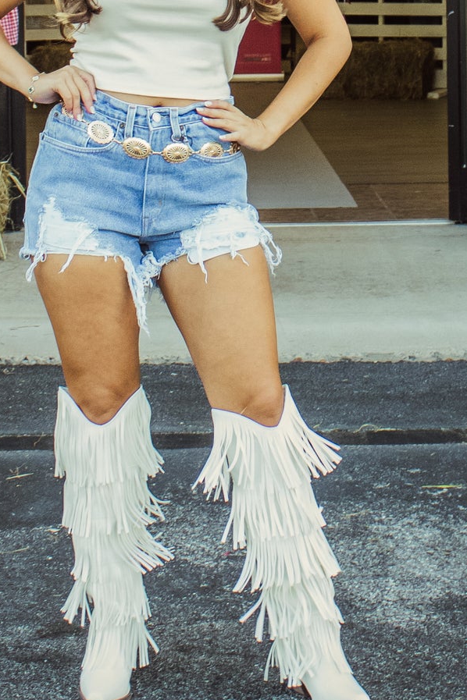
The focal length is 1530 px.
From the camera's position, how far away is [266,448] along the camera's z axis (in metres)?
2.49

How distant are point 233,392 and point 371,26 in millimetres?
14186

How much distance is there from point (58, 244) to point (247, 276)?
1.00 ft

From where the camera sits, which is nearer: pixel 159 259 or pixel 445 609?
pixel 159 259

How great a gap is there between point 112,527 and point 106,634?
19 centimetres

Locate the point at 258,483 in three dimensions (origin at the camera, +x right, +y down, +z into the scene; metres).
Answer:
(0.04, 0.21, 2.50)

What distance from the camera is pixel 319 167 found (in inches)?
364

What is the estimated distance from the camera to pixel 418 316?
17.3ft

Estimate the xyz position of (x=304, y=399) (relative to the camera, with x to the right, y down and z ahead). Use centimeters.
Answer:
(20, 14, 445)

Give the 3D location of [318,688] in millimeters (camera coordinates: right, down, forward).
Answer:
(135, 544, 2584)

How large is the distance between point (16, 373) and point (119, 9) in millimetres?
2452

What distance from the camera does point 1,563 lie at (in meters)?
3.28

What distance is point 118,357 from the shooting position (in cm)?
250

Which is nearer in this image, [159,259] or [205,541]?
[159,259]

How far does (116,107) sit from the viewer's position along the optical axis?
240 cm

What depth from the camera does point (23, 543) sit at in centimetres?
339

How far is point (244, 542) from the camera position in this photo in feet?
9.36

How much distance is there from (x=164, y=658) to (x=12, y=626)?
32cm

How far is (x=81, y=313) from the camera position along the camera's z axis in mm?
2445

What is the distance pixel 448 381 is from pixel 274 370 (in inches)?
87.0
